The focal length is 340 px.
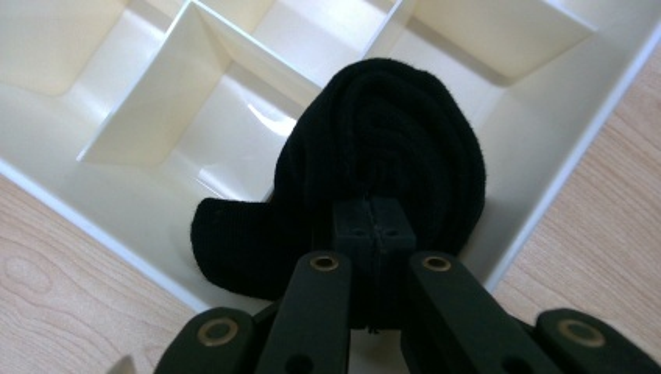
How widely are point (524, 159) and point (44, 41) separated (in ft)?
0.594

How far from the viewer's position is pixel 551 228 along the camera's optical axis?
0.504 ft

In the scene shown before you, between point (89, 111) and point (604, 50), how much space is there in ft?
0.649

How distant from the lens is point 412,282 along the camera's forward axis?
6.9 cm

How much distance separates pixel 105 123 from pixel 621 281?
218mm

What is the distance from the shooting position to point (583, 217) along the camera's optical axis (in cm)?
15.3

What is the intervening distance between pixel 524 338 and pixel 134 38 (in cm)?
18.5

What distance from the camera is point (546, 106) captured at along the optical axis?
108mm

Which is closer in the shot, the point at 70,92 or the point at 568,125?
the point at 568,125

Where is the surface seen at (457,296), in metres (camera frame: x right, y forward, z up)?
(0.023, 0.060, -0.020)

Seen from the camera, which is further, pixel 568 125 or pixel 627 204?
pixel 627 204

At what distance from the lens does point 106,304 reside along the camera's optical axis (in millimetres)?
157

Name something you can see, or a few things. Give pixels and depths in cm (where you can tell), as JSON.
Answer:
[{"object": "black cloth", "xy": [390, 131]}, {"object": "tray", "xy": [95, 218], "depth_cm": 8.2}]

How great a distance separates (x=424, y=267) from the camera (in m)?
0.069

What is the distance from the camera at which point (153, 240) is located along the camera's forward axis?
92 mm

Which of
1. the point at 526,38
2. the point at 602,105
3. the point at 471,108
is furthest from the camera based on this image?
the point at 471,108

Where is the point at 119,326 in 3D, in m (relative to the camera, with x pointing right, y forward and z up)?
(-0.098, 0.156, -0.065)

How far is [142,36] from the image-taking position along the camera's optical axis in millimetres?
156
